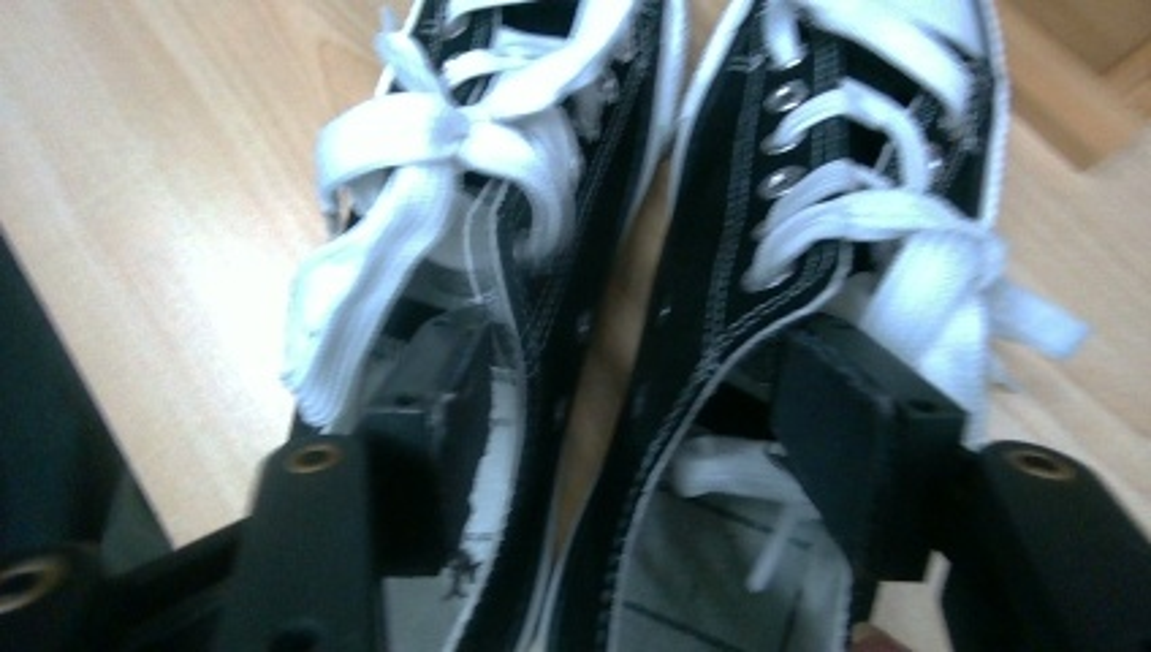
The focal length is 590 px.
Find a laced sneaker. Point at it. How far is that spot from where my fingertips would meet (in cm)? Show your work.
Where the fingertips would meet: pixel (621, 359), depth ≈ 11.2 cm
Laced sneaker: pixel (489, 164), depth ≈ 10.7 cm
Ahead = object depth - fingertip depth = 10.7 - 11.2 = -0.5 cm
Right of the fingertips ≈ -2.4 cm
Down from the fingertips ≈ -3.6 cm
Total distance = √(ahead² + right² + down²) = √((-0.5)² + (-2.4)² + (-3.6)²) = 4.4 cm
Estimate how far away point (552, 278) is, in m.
0.128
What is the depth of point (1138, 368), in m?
0.177
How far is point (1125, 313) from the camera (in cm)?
18.1
